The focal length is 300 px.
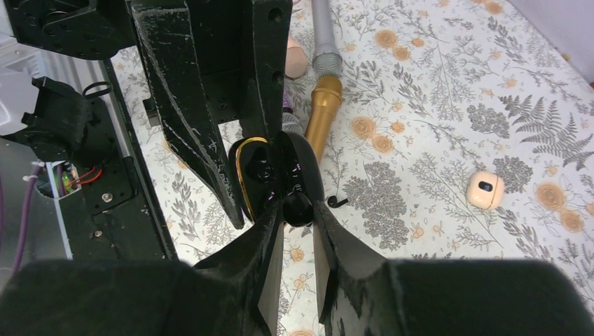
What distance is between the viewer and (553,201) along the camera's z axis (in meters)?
0.433

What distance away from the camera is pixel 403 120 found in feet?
1.588

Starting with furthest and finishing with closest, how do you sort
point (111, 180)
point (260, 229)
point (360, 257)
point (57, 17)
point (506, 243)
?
point (111, 180), point (506, 243), point (57, 17), point (260, 229), point (360, 257)

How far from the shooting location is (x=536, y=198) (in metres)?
0.436

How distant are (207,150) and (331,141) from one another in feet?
1.095

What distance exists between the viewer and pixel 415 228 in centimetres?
42.9

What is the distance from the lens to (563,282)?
0.106 feet

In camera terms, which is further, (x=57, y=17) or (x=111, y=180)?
(x=111, y=180)

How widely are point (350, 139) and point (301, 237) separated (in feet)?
0.557

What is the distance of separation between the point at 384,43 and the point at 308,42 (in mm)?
135

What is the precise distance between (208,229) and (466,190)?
1.257ft

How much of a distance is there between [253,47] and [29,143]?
1.231ft

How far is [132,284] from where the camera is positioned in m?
0.032

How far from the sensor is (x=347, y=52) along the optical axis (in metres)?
0.530

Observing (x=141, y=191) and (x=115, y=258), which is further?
(x=141, y=191)

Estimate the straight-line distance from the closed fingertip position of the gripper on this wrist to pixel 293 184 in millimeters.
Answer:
14

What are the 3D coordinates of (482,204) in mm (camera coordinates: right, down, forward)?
(256, 46, 420)

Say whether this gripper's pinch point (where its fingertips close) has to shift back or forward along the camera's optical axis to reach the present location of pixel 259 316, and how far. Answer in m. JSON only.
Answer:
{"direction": "back", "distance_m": 0.081}

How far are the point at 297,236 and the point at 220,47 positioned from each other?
316mm

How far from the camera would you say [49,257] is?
43.7 cm

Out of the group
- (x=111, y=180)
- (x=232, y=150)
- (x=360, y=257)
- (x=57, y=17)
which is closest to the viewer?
(x=360, y=257)

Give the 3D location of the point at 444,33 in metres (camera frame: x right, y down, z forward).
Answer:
(0.257, -0.245, 0.534)

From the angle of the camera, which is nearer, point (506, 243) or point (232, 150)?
point (232, 150)

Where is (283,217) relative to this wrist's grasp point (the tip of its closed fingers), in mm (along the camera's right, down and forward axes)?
(-7, 3, -10)

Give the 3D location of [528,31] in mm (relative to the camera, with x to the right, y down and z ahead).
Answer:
(404, -248, 529)

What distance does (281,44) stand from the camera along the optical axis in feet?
0.527

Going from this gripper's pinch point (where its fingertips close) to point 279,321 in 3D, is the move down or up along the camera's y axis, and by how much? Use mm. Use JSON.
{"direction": "down", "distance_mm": 181}
